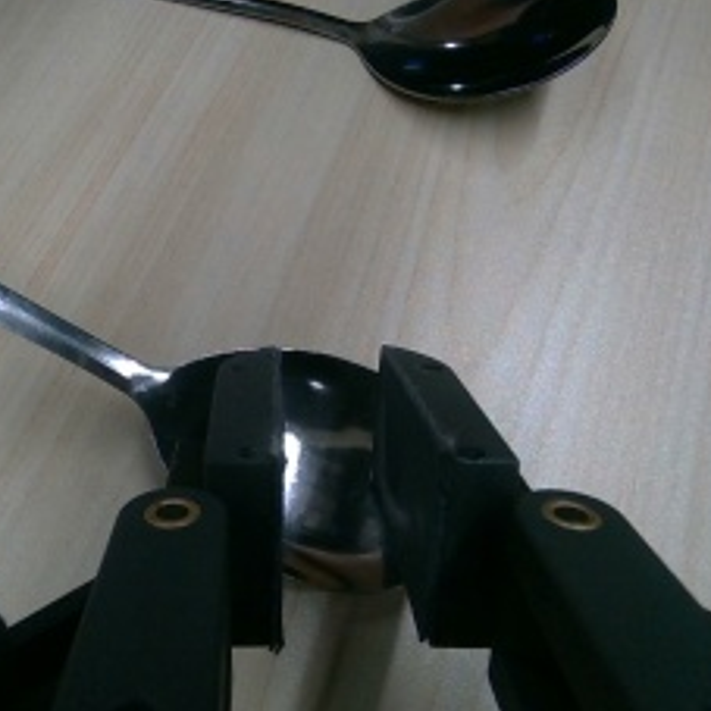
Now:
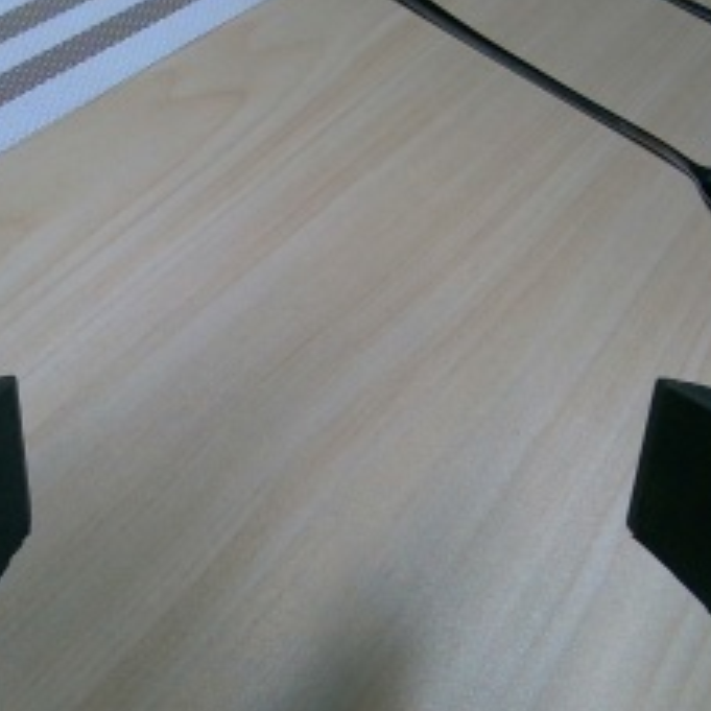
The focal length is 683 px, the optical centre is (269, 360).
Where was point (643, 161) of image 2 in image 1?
[280, 45]
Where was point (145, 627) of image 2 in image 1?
out of view
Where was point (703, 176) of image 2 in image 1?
[362, 39]
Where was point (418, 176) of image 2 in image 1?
out of view
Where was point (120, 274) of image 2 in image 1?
out of view
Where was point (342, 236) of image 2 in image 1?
out of view
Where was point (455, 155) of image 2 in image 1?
[2, 145]
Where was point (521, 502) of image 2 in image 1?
hidden
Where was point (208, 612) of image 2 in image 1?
out of view
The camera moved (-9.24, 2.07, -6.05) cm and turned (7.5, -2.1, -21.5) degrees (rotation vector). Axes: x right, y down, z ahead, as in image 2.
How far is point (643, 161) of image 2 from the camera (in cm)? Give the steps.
Match in image 1: (280, 45)
Lens distortion: small
With the camera's turn undone = (280, 45) rotated by (-7.5, 2.1, 21.5) degrees = (397, 174)
Parallax in x = 397 - 643 = -246 px
Pixels from centre = 397 - 269 = 128 px
Depth = (focal length * move right - pixels from centre * move ahead) / parallax = (683 * (-9.24) - 128 * (-6.05)) / (-246) = (-6310.92 - (-774.4)) / (-246) = -5536.52 / (-246) = 22.5 cm
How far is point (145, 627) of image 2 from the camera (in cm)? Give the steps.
Match in image 1: out of view, so can't triangulate
Depth by eye ~ 13.2 cm
